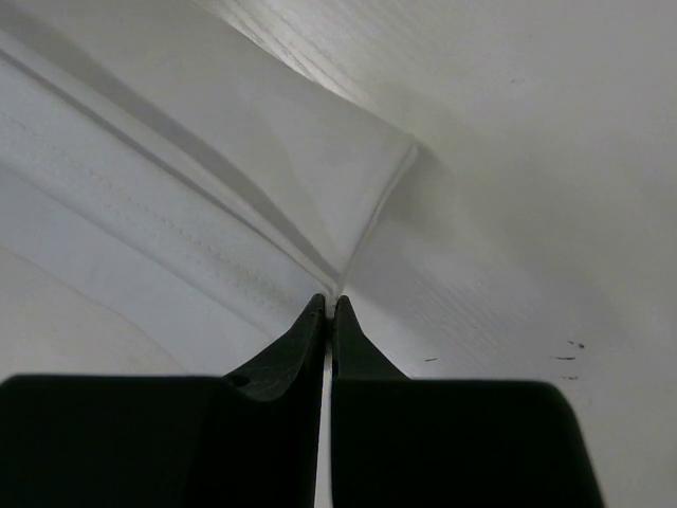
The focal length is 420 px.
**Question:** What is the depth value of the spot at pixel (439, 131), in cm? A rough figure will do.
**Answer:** 22 centimeters.

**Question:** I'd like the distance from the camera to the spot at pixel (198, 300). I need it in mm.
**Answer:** 260 millimeters.

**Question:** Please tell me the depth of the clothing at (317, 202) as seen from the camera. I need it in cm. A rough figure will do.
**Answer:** 23 centimeters.

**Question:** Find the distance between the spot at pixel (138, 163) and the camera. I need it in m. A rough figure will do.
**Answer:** 0.23 meters.

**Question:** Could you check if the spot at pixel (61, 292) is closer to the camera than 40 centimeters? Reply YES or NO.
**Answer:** YES.

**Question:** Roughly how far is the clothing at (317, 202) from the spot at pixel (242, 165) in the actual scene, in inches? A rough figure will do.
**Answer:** 2 inches.

